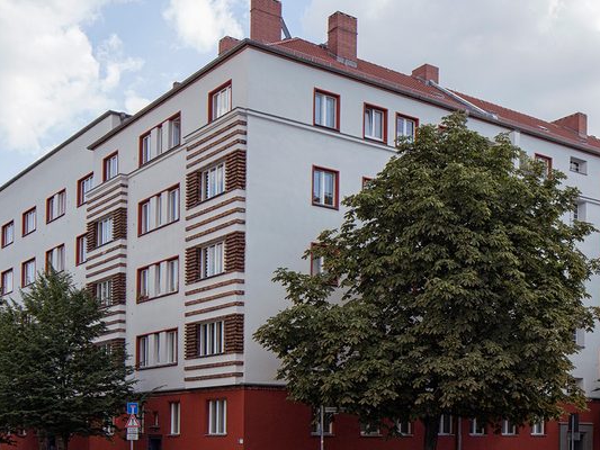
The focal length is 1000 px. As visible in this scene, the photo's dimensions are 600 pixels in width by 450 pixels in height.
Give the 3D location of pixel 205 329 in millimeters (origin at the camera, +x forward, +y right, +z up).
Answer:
(37329, -3524, -3880)

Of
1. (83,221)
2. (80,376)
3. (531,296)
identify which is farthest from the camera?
(83,221)

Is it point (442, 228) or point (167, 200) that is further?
point (167, 200)

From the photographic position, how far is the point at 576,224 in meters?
32.6

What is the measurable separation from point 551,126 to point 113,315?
26570 mm

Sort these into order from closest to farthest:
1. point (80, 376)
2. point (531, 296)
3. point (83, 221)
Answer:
point (531, 296), point (80, 376), point (83, 221)

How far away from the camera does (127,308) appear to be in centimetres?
4346

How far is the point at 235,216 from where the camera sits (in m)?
35.4

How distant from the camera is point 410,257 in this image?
30.6 metres

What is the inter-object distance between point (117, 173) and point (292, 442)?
1705 cm

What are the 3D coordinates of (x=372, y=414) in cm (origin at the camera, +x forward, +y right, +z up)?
(3122, 224, -590)

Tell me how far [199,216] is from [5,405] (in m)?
10.2

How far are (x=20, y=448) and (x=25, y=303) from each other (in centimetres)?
1625

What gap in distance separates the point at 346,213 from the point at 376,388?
23.8ft

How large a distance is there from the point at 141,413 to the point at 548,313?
57.7 ft

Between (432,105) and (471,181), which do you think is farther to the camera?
(432,105)

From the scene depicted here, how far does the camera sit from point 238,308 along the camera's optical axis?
115 ft

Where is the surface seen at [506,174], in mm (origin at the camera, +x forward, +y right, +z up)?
(31751, 6501, 1581)

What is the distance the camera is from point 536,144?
4575cm

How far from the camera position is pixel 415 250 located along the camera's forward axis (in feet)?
102

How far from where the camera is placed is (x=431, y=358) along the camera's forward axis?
29776 millimetres

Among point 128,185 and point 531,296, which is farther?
point 128,185

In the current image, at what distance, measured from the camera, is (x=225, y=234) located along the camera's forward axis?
3593cm
